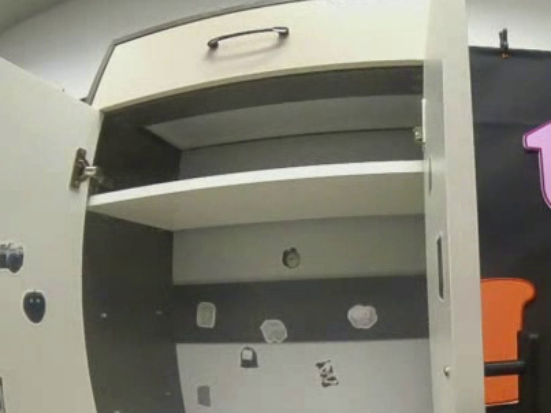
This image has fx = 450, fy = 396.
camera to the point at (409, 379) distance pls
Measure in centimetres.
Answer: 26.8cm.
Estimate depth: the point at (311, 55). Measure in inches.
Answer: Roughly 9.4in from the viewpoint.
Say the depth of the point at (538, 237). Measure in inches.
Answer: Roughly 14.4in from the viewpoint.
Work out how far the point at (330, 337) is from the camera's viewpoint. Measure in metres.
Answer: I'd say 0.299m.
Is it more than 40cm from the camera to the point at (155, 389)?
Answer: no
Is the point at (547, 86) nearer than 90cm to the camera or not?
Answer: yes
